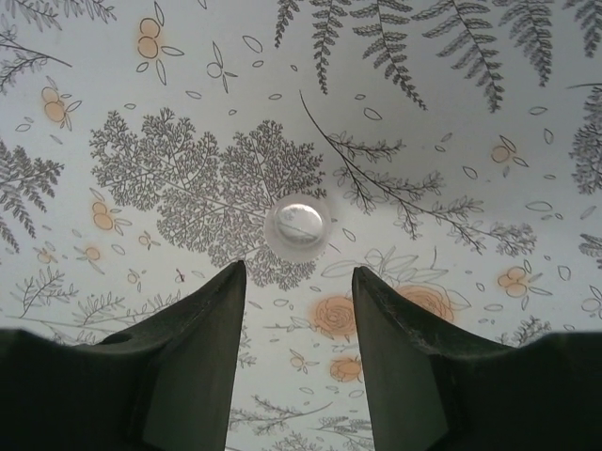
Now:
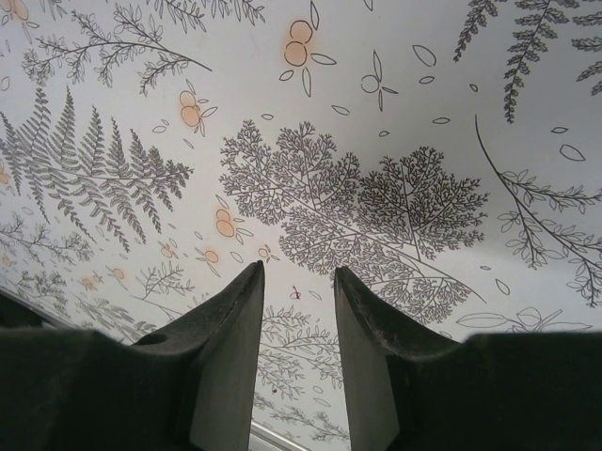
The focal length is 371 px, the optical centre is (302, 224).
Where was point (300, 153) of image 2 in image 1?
[164, 137]
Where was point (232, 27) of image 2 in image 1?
[87, 25]
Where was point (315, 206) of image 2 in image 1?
[185, 185]
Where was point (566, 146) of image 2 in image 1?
[367, 109]
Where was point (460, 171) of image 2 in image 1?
[297, 138]
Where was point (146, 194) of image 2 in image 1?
[15, 198]
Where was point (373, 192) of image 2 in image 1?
[232, 165]
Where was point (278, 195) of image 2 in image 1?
[150, 180]
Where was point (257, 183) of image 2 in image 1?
[128, 171]
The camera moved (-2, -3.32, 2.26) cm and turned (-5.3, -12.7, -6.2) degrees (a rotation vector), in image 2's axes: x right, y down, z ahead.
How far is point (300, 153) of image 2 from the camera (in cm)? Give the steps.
Match in image 1: (164, 137)
Lens distortion: small
Corrected for the turn = (164, 137) rotated by (5.3, 12.7, 6.2) degrees = (261, 96)
Parallax in y = 96 − 153 = -57 px
Pixels from centre = 96 − 224 = -128 px
Depth = (focal length × move down − pixels from centre × move ahead) ÷ parallax = (371 × (-3.32) − (-128) × 2.26) ÷ (-57) = (-1231.72 − (-289.28)) ÷ (-57) = -942.44 ÷ (-57) = 16.5 cm
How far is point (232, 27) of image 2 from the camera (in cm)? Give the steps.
Match in image 1: (87, 25)
Lens distortion: small
Corrected for the turn = (87, 25) rotated by (5.3, 12.7, 6.2) degrees = (200, -18)
Parallax in y = -18 − 27 = -45 px
Pixels from centre = -18 − 224 = -242 px
Depth = (focal length × move down − pixels from centre × move ahead) ÷ parallax = (371 × (-3.32) − (-242) × 2.26) ÷ (-45) = (-1231.72 − (-546.92)) ÷ (-45) = -684.8 ÷ (-45) = 15.2 cm
